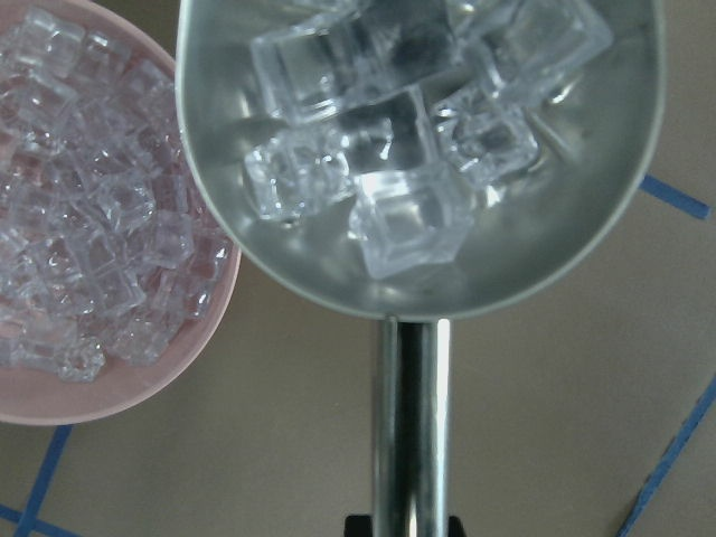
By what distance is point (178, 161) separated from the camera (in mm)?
266

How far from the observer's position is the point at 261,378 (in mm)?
353

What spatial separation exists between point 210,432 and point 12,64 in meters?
0.249

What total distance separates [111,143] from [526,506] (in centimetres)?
36.1

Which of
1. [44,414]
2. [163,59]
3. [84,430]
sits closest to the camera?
[163,59]

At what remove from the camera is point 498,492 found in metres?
0.374

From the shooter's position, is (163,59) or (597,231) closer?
(597,231)

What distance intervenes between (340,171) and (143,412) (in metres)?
0.296

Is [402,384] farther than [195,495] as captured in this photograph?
No

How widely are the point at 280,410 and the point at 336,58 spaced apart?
0.279m

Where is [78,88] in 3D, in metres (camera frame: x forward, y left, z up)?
(0.254, 0.138, 0.088)

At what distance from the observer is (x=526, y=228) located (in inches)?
4.81

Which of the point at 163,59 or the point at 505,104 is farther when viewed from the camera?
the point at 163,59

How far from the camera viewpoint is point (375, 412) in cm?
11.4

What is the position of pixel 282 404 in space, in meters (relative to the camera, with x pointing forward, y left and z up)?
(0.357, 0.053, -0.095)

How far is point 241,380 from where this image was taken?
35.3 cm

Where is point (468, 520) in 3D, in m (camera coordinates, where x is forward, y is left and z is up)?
(0.378, -0.079, -0.186)

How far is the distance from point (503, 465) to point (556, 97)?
314 millimetres

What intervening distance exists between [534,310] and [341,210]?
257 mm

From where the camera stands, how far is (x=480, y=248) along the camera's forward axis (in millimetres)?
123

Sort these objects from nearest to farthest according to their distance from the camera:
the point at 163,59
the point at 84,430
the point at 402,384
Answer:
the point at 402,384 → the point at 163,59 → the point at 84,430

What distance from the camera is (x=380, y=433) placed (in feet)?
0.370

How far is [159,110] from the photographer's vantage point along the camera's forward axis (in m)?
0.255
